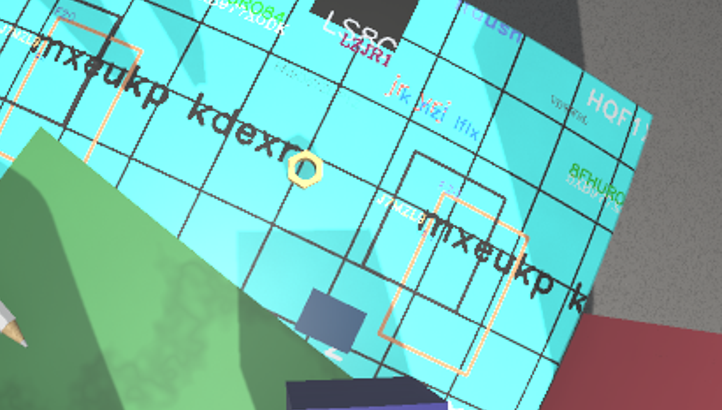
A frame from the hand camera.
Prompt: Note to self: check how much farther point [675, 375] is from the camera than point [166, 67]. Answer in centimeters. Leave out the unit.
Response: 42.7

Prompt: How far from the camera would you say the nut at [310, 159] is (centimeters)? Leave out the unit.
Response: 24.2

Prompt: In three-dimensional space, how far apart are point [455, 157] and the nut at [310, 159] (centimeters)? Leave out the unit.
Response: 6.0

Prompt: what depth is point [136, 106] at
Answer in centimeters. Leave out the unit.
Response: 23.9

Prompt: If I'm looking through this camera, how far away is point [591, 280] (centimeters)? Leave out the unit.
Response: 26.3

